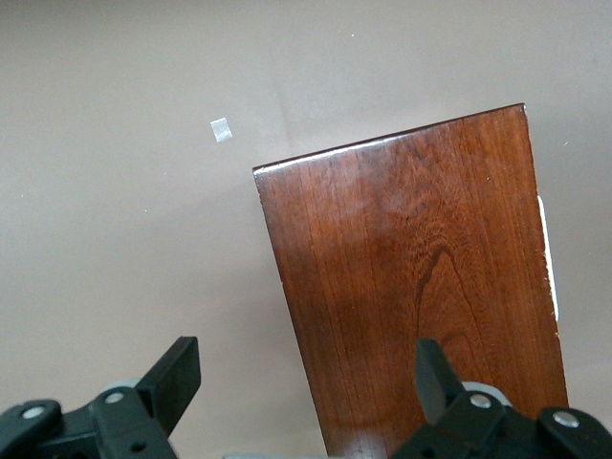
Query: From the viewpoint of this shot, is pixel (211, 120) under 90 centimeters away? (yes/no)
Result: Yes.
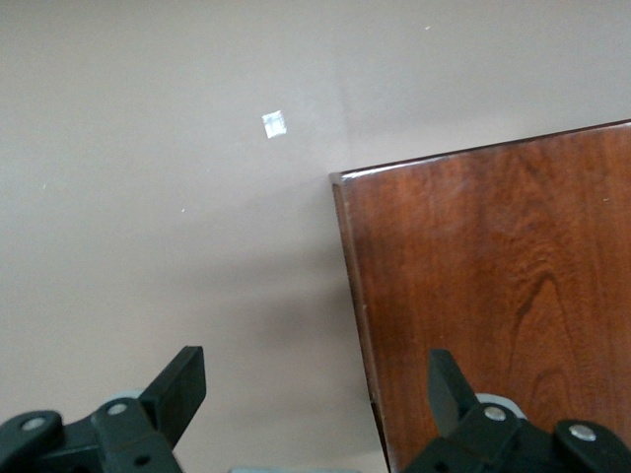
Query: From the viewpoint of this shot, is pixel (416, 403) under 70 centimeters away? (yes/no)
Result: Yes.
